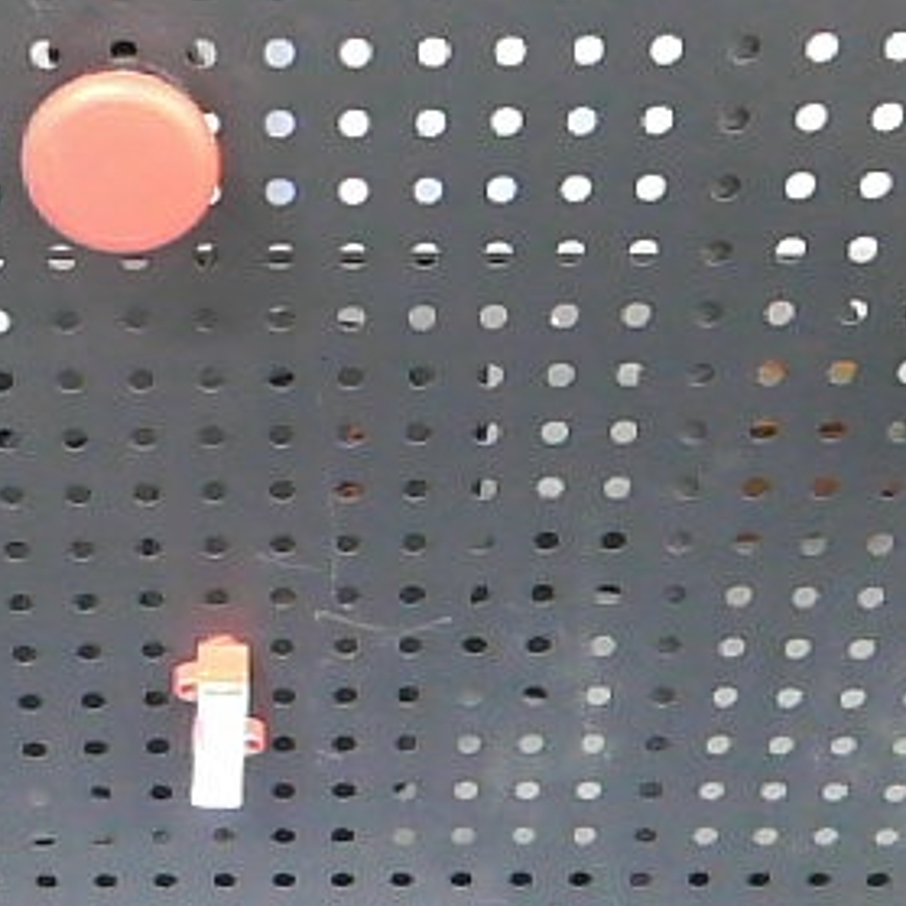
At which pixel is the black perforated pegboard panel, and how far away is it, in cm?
(92, 228), 31.7 cm
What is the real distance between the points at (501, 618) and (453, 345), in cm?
7.9
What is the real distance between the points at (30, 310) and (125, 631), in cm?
9.2
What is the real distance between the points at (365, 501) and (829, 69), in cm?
14.3
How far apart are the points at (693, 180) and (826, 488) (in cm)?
9.0
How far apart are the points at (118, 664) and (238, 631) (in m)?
0.031
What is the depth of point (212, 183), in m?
0.314
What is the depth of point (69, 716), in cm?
40.5
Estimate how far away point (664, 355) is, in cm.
35.8
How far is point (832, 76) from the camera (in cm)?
32.9
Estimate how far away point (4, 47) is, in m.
0.323
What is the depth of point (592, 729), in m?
0.409
